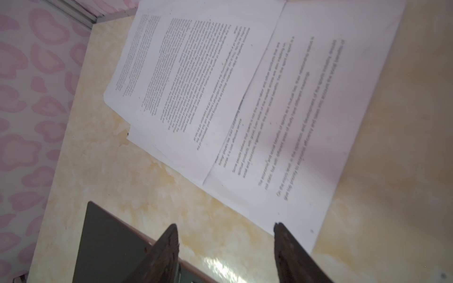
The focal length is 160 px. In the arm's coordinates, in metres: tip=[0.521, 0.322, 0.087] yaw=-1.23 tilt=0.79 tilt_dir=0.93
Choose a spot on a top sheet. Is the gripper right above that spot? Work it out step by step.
Top sheet: at (195, 45)
Where the gripper would land: (258, 208)
Offset right in the picture ≈ -0.080 m
Offset up in the picture ≈ 0.196 m
Picture right, in the arm's axes = (cos(yaw), sin(yaw)) = (cos(-1.23), sin(-1.23)) = (0.334, -0.942)
Picture up, in the arm's axes = (-sin(yaw), cos(yaw)) = (0.942, 0.334)
Move = offset right × picture right + offset up × picture up = -0.080 × (0.334, -0.942) + 0.196 × (0.942, 0.334) = (0.158, 0.141) m
Goal = tip + move = (0.521, 0.322) + (0.158, 0.141) = (0.679, 0.463) m
Distance to move = √(0.158² + 0.141²) = 0.212 m
Lined up (within 0.02 m)? 0.212 ≥ 0.02, so no
